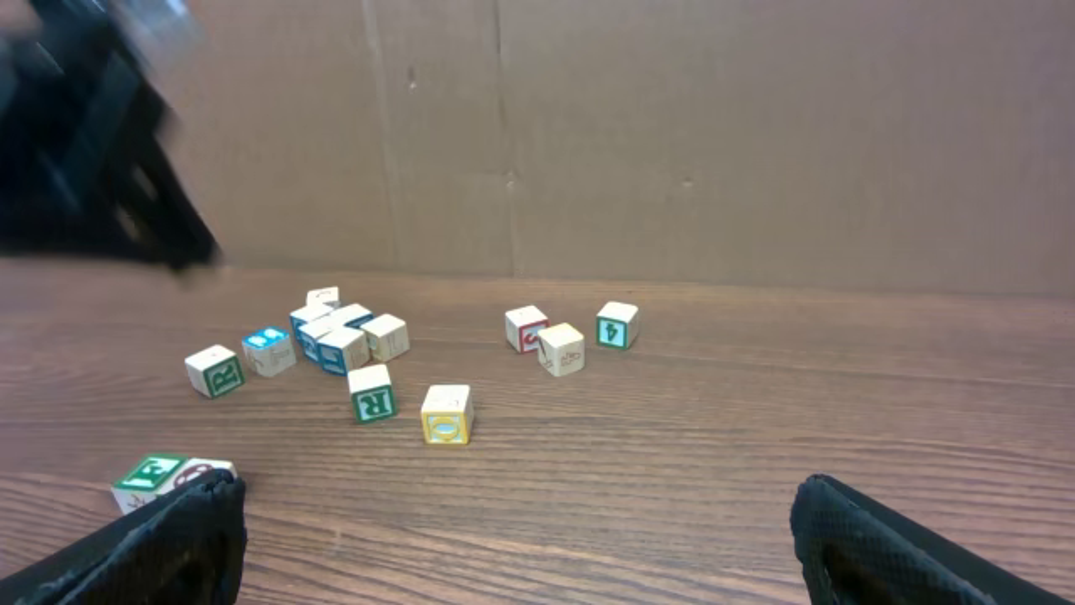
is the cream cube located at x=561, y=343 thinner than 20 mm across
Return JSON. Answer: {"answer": false}
